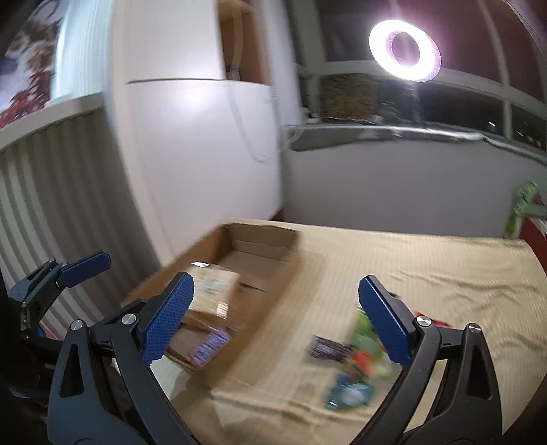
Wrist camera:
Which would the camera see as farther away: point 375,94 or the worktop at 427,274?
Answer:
Point 375,94.
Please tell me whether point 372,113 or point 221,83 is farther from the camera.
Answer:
Point 372,113.
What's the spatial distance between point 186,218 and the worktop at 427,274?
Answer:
49.0 cm.
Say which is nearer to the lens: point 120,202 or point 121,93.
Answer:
Point 121,93.
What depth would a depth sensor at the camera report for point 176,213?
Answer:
41.8 cm.
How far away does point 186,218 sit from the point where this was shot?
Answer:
44.9 cm.
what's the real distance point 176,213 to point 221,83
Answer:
37.0 cm.
